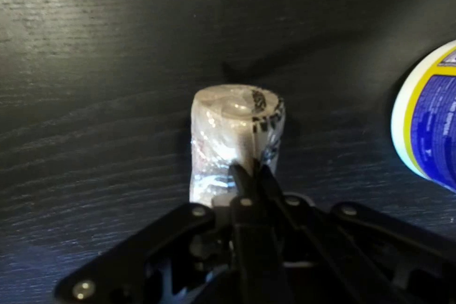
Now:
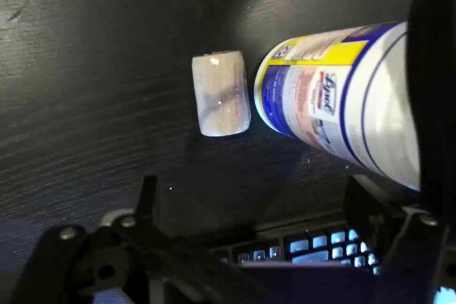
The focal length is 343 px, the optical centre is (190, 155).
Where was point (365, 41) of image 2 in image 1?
out of view
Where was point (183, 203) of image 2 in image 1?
hidden
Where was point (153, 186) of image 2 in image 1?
on the gripper
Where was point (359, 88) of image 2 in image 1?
out of view
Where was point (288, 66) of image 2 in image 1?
out of view
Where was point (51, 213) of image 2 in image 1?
[85, 244]
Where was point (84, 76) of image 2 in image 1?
[152, 65]
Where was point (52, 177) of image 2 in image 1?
[92, 198]
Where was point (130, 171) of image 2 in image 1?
hidden
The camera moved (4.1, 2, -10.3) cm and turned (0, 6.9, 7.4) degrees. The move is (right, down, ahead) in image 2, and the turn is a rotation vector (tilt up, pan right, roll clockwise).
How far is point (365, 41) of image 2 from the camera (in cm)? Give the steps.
Same point in image 1: out of view, so can't triangulate
Depth by eye ≈ 22.1 cm
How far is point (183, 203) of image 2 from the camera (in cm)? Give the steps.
Same point in image 1: hidden, so can't triangulate
Depth by eye ≈ 38.4 cm
